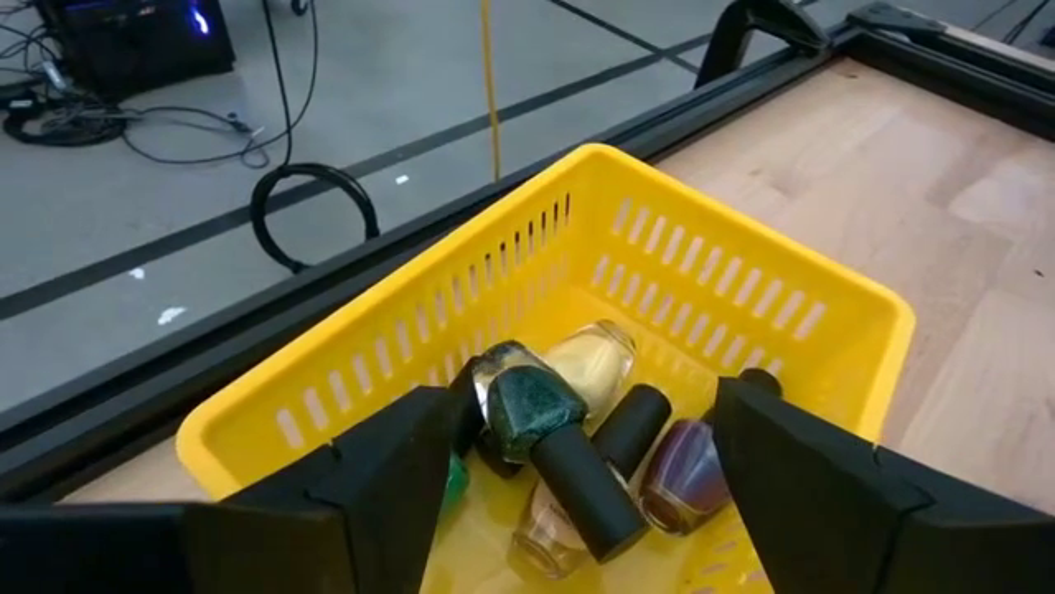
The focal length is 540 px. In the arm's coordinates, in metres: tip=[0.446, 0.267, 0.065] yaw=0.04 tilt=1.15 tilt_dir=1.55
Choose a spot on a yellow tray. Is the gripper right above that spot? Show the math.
Yellow tray: pixel (693, 248)
Going straight down, the gripper lands at: (560, 459)
Gap right in the picture: about 0.046 m
Gap up in the picture: about 0.074 m
Picture right, in the arm's axes = (cos(yaw), sin(yaw)) = (cos(0.04), sin(0.04)) = (0.999, 0.040)
Picture up, in the arm's axes = (-sin(yaw), cos(yaw)) = (-0.040, 0.999)
Move = gap right * picture right + gap up * picture up = 0.046 * (0.999, 0.040) + 0.074 * (-0.040, 0.999) = (0.043, 0.076) m
New position = tip + move = (0.446, 0.267) + (0.043, 0.076) = (0.489, 0.343) m
Length of the move = sqrt(0.043^2 + 0.076^2) = 0.087 m
Lined up (within 0.02 m)? 0.087 >= 0.02, so no
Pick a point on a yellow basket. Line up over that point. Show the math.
Yellow basket: pixel (724, 271)
Going straight down, the gripper lands at: (560, 459)
Gap right in the picture: about 0.056 m
Gap up in the picture: about 0.067 m
Picture right, in the arm's axes = (cos(yaw), sin(yaw)) = (cos(0.04), sin(0.04)) = (0.999, 0.040)
Picture up, in the arm's axes = (-sin(yaw), cos(yaw)) = (-0.040, 0.999)
Move = gap right * picture right + gap up * picture up = 0.056 * (0.999, 0.040) + 0.067 * (-0.040, 0.999) = (0.053, 0.069) m
New position = tip + move = (0.446, 0.267) + (0.053, 0.069) = (0.499, 0.336) m
Length of the move = sqrt(0.053^2 + 0.069^2) = 0.087 m
Lined up before moving (within 0.02 m)? 0.087 >= 0.02, so no
